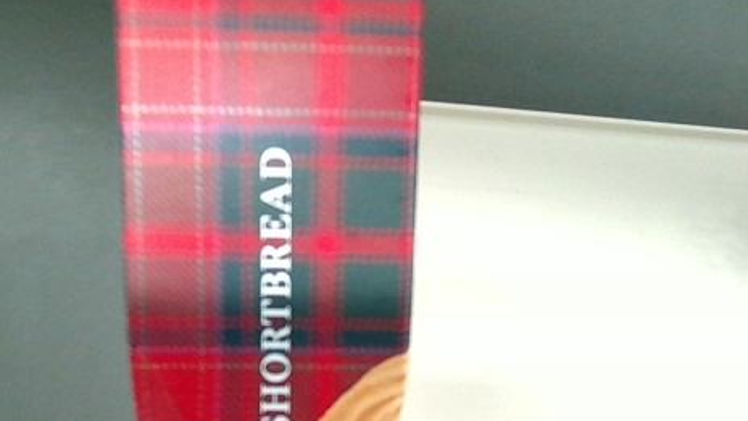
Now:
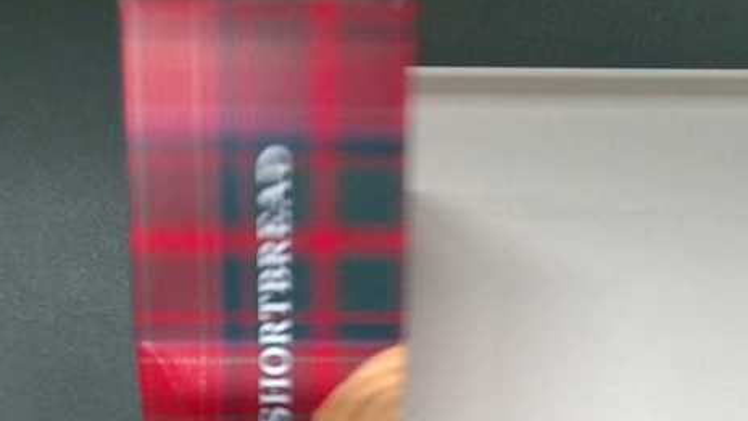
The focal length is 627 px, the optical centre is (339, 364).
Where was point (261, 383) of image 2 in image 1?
moved
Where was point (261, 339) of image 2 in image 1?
moved
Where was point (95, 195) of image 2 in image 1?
hidden
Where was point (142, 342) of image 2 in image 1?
moved
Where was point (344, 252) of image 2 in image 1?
moved
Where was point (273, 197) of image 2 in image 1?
moved
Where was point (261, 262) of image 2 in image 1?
moved
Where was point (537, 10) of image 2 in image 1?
[461, 65]
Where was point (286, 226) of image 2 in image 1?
moved
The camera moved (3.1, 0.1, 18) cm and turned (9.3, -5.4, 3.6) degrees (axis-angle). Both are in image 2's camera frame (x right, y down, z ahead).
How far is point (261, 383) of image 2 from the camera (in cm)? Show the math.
In image 1: it moved, so can't triangulate
Depth ≈ 8.8 cm
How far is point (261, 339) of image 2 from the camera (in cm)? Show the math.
In image 1: it moved, so can't triangulate
Depth ≈ 8.7 cm
